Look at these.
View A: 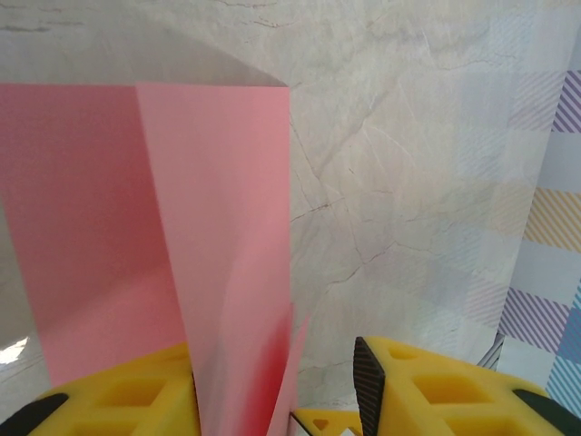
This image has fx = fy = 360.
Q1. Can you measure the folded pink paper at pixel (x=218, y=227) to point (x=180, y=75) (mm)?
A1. 52

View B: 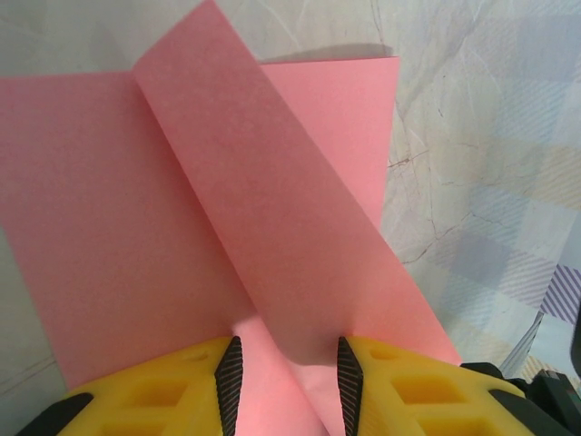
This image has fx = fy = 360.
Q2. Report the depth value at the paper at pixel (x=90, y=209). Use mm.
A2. 58

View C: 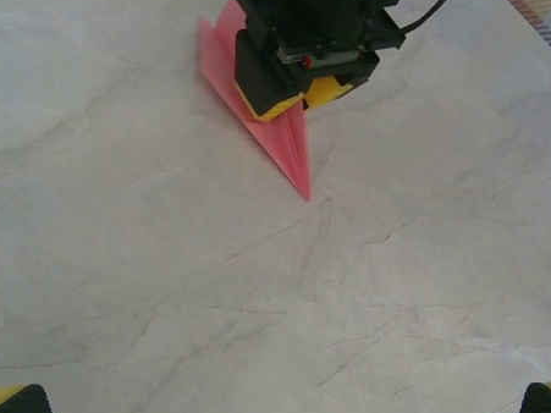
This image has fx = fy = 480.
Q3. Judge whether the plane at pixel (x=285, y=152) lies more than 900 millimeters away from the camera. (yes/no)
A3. no

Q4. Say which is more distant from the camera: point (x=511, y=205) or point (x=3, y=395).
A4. point (x=511, y=205)

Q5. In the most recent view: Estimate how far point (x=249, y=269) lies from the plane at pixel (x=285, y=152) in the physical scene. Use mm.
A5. 107

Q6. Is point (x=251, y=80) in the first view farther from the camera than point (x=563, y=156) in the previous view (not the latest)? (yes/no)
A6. no

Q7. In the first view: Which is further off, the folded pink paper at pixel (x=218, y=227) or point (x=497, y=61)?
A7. point (x=497, y=61)

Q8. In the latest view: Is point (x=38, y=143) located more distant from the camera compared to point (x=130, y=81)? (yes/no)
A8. no

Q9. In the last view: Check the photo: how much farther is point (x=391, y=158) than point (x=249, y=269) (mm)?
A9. 109

